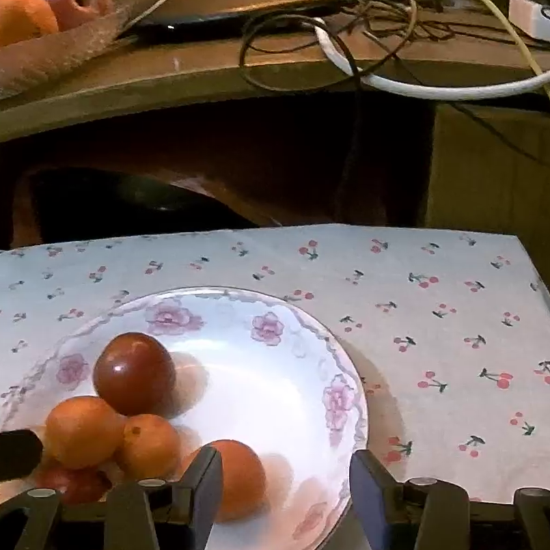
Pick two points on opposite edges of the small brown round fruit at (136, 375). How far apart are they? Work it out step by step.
Physical size ≈ 3.9 cm
Edge pixels: (102, 352), (169, 397)
Apparent size = √((169 − 102)² + (397 − 352)²) = 81 px
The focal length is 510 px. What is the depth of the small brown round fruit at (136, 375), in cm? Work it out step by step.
Depth = focal length × physical size ÷ apparent size = 510 × 3.9 ÷ 81 = 24.6 cm
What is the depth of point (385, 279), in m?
0.311
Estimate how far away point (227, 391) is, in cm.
25.5
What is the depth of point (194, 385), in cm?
26.1
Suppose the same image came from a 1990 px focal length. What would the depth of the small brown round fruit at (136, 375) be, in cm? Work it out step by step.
Depth = focal length × physical size ÷ apparent size = 1990 × 3.9 ÷ 81 = 95.8 cm
